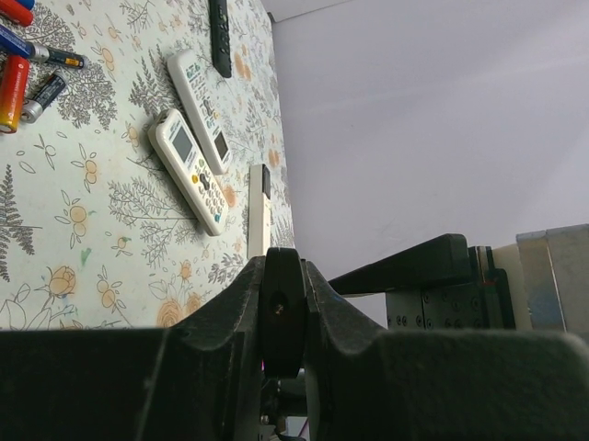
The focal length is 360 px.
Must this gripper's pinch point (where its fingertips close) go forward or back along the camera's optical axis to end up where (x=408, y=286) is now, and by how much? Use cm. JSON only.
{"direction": "forward", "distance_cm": 4.4}

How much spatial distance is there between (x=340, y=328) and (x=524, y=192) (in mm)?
800

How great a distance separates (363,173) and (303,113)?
0.205m

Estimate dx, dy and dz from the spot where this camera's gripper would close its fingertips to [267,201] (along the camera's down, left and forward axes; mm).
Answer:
(-52, 29, 398)

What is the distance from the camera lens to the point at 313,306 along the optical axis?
0.308 feet

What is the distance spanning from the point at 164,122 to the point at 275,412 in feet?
1.392

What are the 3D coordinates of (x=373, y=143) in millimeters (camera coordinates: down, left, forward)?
(-180, -193, 808)

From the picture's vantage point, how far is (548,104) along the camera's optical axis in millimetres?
720

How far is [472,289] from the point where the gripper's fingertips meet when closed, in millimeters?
93

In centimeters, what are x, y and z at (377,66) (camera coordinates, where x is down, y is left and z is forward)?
(-35.8, -20.6, 81.7)

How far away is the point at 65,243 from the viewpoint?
0.715 ft

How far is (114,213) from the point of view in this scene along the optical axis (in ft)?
0.861

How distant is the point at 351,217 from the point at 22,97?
2.240 feet

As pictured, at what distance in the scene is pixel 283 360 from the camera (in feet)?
0.320

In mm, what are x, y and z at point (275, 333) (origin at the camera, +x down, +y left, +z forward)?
(30, 3, 98)

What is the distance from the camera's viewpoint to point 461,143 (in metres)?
0.760

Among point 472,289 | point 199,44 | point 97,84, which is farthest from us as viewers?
point 199,44

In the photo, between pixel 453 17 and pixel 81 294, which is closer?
pixel 81 294

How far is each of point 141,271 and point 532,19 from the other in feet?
2.947

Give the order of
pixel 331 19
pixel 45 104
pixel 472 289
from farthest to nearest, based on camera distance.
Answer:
pixel 331 19
pixel 45 104
pixel 472 289

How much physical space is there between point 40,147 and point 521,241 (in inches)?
9.73

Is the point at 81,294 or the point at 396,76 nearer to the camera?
the point at 81,294

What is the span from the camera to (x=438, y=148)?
771mm

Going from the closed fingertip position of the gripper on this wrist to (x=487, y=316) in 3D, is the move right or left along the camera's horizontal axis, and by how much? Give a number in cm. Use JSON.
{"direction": "right", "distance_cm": 9.2}

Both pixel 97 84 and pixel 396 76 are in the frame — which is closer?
pixel 97 84

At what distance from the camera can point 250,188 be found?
1.803ft

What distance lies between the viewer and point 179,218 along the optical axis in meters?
0.349
